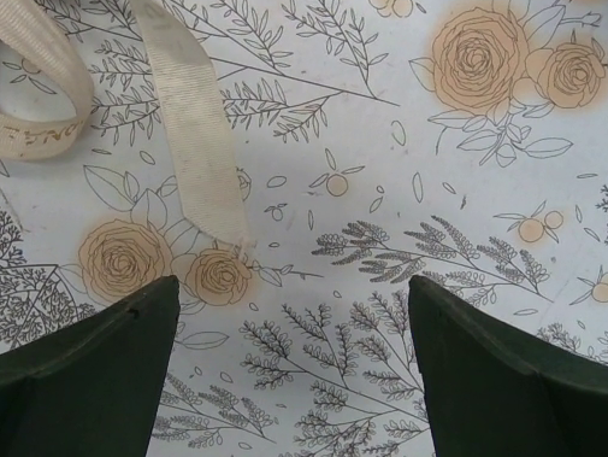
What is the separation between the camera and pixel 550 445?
67 mm

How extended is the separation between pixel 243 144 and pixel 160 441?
0.476 ft

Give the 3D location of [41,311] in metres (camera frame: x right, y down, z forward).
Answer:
(-0.116, 0.037, 0.206)

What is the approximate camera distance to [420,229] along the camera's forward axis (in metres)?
0.207

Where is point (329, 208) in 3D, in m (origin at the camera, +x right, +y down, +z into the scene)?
(0.011, -0.009, 0.203)

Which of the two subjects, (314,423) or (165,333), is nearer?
(165,333)

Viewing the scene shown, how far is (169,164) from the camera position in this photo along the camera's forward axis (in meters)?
0.195

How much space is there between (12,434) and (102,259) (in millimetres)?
148

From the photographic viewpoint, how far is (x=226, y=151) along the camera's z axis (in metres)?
0.196

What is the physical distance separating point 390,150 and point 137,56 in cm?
10.9

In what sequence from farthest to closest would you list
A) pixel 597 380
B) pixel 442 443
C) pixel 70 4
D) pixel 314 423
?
pixel 314 423, pixel 70 4, pixel 442 443, pixel 597 380

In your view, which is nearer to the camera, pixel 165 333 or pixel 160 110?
pixel 165 333

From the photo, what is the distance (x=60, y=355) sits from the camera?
83 millimetres

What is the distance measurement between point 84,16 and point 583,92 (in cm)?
20.6

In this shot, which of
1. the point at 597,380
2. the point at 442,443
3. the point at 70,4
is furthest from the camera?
the point at 70,4

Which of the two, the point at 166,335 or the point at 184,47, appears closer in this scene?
the point at 166,335

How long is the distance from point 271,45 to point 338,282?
0.104 meters

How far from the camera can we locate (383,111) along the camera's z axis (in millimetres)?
196

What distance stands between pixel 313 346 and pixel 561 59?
16.2cm

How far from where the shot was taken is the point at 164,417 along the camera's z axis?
0.220 metres

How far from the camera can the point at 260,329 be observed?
0.213m

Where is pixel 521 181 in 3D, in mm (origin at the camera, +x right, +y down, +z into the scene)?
(94, -20, 205)

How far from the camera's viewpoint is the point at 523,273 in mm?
214
